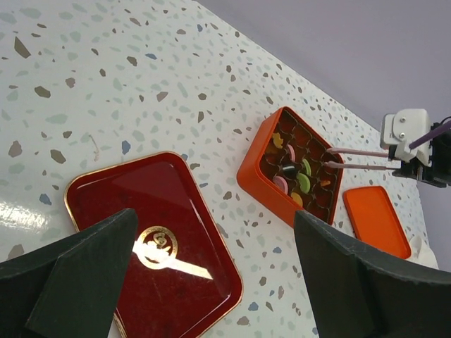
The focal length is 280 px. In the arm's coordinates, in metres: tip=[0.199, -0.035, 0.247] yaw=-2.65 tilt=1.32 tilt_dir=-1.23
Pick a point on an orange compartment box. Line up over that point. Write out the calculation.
Orange compartment box: pixel (285, 141)
Where the gripper would land: (120, 261)
Error right in the image ≈ 0.260 m
Error up in the image ≈ 0.235 m
Image right, in the arm's axes = (cos(yaw), sin(yaw)) = (cos(-2.65), sin(-2.65)) = (-0.882, -0.472)
Image up, in the arm's axes = (-sin(yaw), cos(yaw)) = (0.472, -0.882)
Move = error right × image right + error up × image up = 0.260 × (-0.882, -0.472) + 0.235 × (0.472, -0.882) = (-0.118, -0.330) m
New position = tip + move = (0.199, -0.035) + (-0.118, -0.330) = (0.081, -0.365) m
Distance to move = √((-0.118)² + (-0.330)²) = 0.350 m
Already lined up (within 0.02 m)? 0.350 ≥ 0.02, so no
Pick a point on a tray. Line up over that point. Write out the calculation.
Tray: pixel (182, 283)
Where the gripper would land: (120, 261)
Error right in the image ≈ 0.082 m
Error up in the image ≈ -0.022 m
Image right, in the arm's axes = (cos(yaw), sin(yaw)) = (cos(-2.65), sin(-2.65)) = (-0.882, -0.472)
Image up, in the arm's axes = (-sin(yaw), cos(yaw)) = (0.472, -0.882)
Move = error right × image right + error up × image up = 0.082 × (-0.882, -0.472) + (-0.022) × (0.472, -0.882) = (-0.083, -0.019) m
New position = tip + move = (0.199, -0.035) + (-0.083, -0.019) = (0.116, -0.054) m
Distance to move = √((-0.083)² + (-0.019)²) = 0.085 m
Already lined up (within 0.02 m)? 0.085 ≥ 0.02, so no
